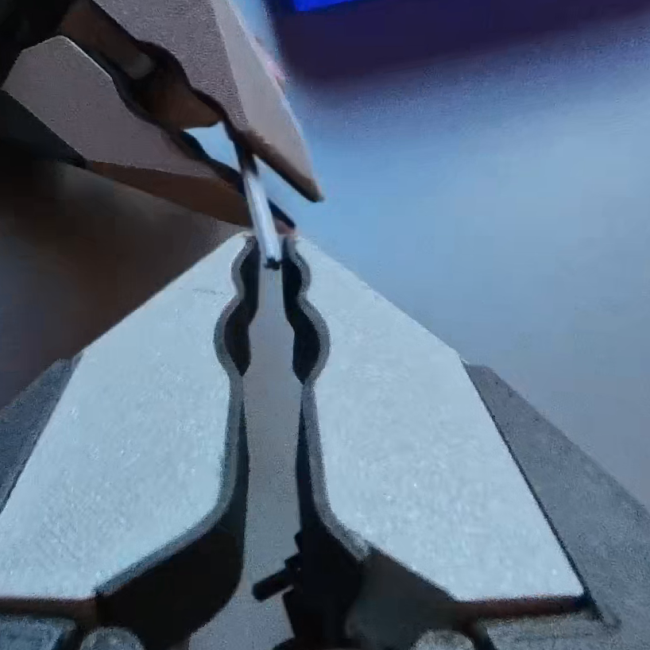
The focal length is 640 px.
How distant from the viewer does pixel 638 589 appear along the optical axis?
0.070 m

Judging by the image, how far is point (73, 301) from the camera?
0.921 feet

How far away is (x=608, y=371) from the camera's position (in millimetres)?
246

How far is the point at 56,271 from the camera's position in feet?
0.951

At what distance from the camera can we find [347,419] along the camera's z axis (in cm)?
8.8

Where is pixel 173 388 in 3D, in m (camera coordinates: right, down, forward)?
(-0.022, 0.009, 0.090)

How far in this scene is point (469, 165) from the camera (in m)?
0.301

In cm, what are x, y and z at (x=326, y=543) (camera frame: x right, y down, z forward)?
(0.0, 2.4, 7.3)

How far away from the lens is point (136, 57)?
213mm

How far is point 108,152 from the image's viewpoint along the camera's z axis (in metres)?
0.176

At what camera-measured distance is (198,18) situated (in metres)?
0.168

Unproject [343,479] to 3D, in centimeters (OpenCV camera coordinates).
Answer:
(0.2, 1.8, 7.9)
